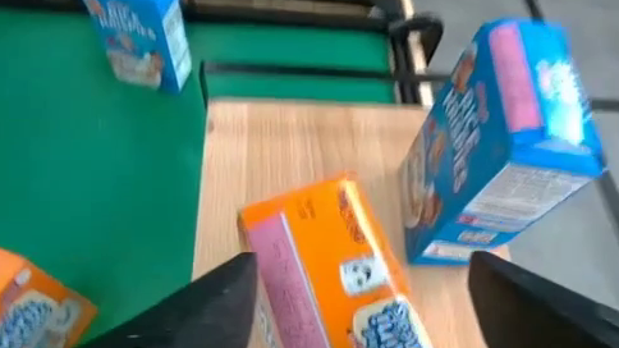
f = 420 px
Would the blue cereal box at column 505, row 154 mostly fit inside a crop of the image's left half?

No.

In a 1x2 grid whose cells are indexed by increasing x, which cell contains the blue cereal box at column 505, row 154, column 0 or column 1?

Column 1.

